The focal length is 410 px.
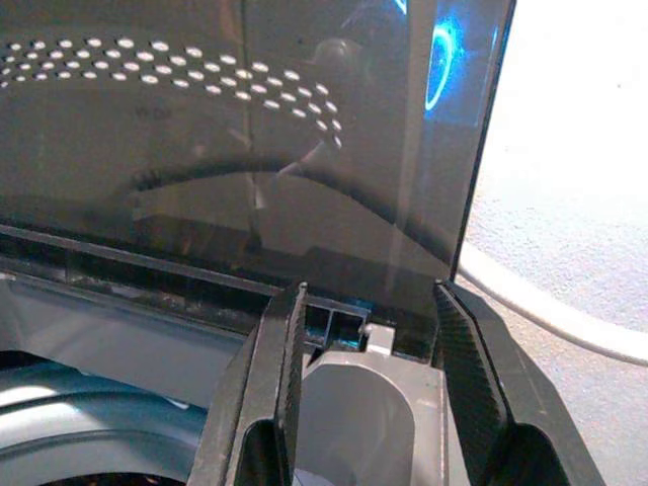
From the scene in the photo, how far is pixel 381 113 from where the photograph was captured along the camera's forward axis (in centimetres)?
19.8

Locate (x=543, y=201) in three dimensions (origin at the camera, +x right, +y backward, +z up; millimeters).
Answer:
(183, -341, 30)

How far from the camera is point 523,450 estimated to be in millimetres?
68

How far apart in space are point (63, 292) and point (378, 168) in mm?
206

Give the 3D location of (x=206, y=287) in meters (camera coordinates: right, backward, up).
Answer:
(-0.070, -0.236, -0.029)

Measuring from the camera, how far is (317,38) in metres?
0.199

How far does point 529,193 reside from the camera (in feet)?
1.123

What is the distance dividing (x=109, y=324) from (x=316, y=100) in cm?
18.2

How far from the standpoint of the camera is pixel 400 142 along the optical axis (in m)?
0.198

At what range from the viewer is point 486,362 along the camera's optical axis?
0.255ft

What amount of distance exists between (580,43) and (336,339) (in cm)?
29.0

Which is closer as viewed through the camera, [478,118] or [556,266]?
[478,118]

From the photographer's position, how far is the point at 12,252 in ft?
0.899

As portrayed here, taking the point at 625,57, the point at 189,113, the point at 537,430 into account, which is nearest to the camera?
the point at 537,430

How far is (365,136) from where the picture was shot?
20.2 cm

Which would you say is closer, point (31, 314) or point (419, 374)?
point (419, 374)

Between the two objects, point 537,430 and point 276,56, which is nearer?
point 537,430

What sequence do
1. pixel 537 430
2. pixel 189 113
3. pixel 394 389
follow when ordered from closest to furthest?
pixel 537 430 < pixel 394 389 < pixel 189 113

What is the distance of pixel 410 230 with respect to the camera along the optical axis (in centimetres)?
20.3

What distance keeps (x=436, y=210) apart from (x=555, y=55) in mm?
210

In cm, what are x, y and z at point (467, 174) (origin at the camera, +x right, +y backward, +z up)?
(6.6, -19.1, 3.0)

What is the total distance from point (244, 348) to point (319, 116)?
6.03 inches

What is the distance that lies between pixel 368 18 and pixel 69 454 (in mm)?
392
